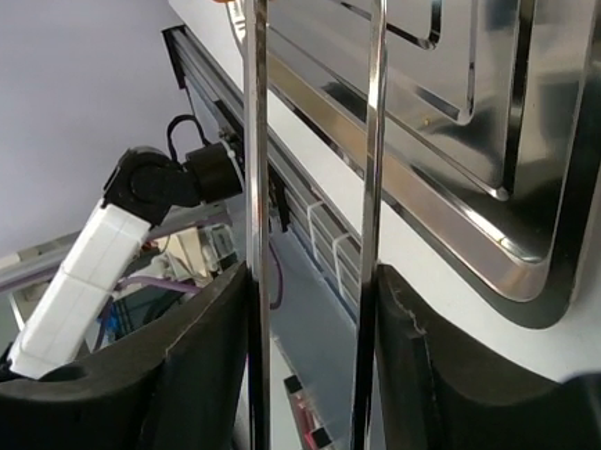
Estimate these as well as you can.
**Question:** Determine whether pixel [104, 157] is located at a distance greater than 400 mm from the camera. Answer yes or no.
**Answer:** Yes

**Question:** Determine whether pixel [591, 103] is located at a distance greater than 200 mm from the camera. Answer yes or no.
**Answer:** No

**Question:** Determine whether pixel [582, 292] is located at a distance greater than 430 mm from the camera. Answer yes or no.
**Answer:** No

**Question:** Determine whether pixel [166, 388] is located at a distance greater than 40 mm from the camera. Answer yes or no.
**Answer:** Yes

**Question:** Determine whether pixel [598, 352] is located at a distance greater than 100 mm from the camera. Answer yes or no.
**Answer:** Yes

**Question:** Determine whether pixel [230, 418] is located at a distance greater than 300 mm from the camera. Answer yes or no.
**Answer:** No

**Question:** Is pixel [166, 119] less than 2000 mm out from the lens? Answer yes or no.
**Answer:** Yes

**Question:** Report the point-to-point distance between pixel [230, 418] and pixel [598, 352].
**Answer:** 130 mm

